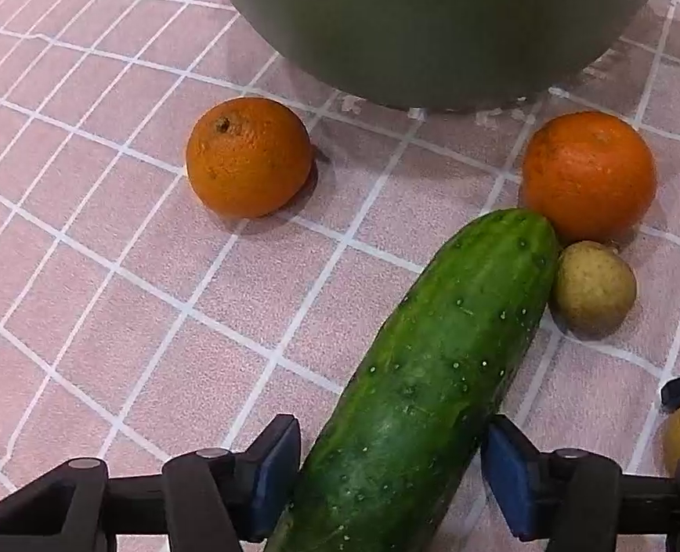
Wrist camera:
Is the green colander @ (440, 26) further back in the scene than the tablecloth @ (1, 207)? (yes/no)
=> No.
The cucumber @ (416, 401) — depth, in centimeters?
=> About 13.8 cm.
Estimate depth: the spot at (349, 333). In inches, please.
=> About 7.4 in.
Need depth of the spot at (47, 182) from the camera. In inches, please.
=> About 9.8 in.
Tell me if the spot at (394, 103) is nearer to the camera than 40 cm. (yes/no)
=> Yes.
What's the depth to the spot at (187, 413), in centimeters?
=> About 18.6 cm.
